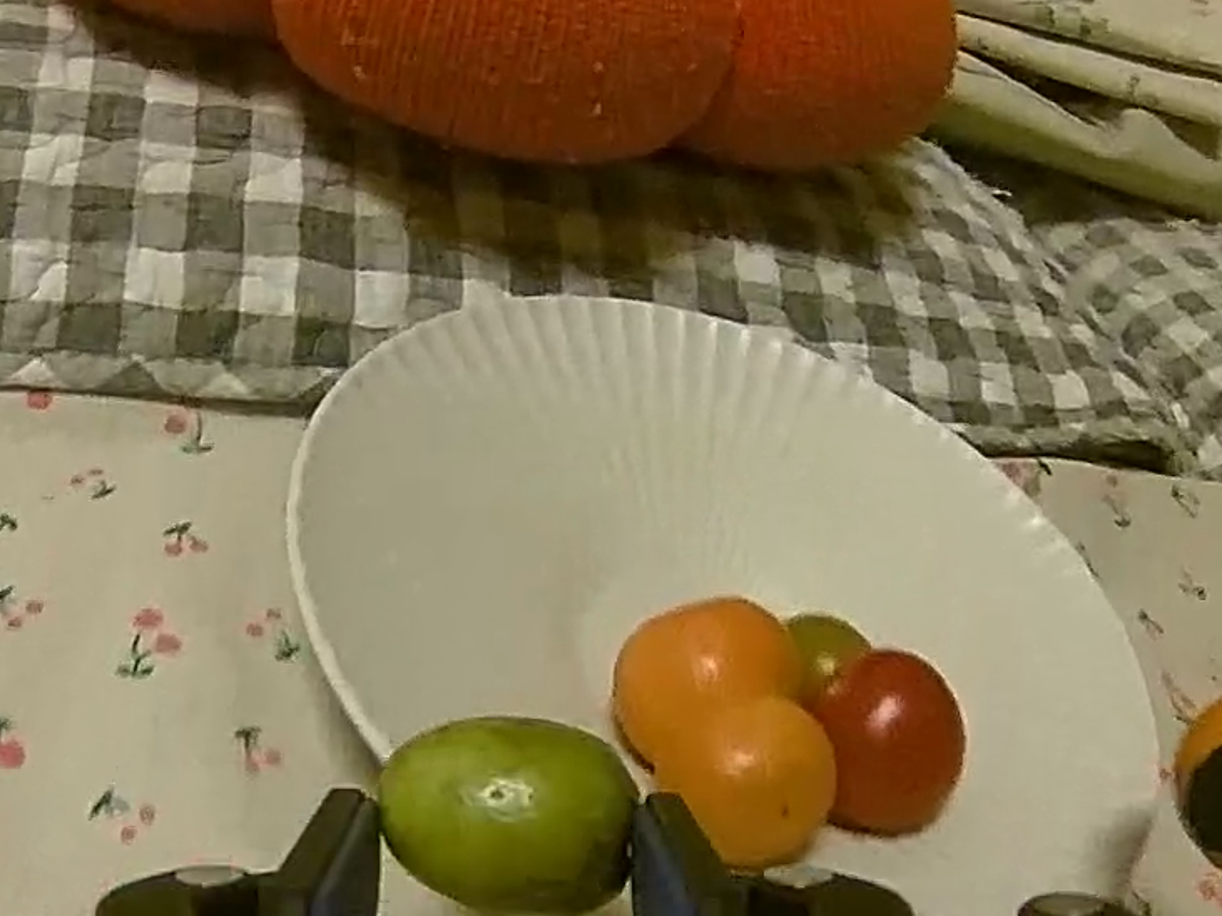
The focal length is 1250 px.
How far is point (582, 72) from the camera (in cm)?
31.7
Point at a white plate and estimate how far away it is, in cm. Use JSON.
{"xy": [689, 440], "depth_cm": 33.9}
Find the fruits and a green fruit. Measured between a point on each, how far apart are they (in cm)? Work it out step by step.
Fruits: pixel (781, 724), depth ≈ 22.9 cm
Green fruit: pixel (509, 816), depth ≈ 14.5 cm
Difference across the image ≈ 5.2 cm
Depth difference = 22.9 − 14.5 = 8.4 cm
Distance = √(difference across the image² + depth difference²) = √(5.2² + 8.4²) = 9.9 cm
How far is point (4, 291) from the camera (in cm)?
29.9
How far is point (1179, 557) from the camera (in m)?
0.395
